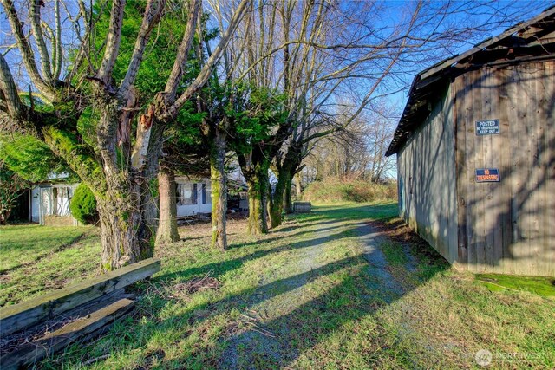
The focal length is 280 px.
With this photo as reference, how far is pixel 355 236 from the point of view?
9.26 meters

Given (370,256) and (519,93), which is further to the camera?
(370,256)

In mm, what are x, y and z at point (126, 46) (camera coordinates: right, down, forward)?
(-3923, -3597, 7340)

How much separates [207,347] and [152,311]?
1.28 meters

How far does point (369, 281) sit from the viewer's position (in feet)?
16.0

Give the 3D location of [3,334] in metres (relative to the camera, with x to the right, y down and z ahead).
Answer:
(-2.35, 1.28, 2.43)

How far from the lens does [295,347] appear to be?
2916 millimetres

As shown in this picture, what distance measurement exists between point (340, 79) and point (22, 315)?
9.53 metres

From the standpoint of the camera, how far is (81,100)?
475cm

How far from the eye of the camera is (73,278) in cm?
568

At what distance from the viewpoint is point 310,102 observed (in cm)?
1140

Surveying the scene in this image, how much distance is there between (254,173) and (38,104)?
262 inches

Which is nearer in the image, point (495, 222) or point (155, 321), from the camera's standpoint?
point (155, 321)

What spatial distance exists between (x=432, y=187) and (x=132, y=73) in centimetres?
693

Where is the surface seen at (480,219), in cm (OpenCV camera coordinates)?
(366, 62, 510)

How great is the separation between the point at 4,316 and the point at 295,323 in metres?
2.83

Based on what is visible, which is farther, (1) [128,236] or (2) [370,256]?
(2) [370,256]

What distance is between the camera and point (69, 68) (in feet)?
20.7

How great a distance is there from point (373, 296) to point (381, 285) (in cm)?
57

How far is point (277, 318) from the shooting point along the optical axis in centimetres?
358

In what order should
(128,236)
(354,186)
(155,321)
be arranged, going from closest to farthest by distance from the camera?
1. (155,321)
2. (128,236)
3. (354,186)

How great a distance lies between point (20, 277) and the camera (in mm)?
5926

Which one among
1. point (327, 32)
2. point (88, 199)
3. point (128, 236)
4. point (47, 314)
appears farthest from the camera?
point (88, 199)
